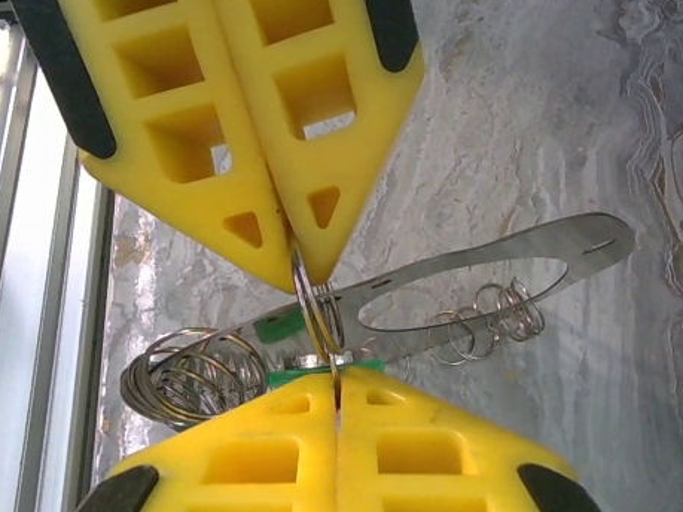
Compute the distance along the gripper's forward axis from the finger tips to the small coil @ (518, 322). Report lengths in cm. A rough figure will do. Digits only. 13
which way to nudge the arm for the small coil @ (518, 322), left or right right
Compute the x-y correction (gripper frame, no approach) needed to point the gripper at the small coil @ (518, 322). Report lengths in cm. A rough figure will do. right by 8 / down by 9
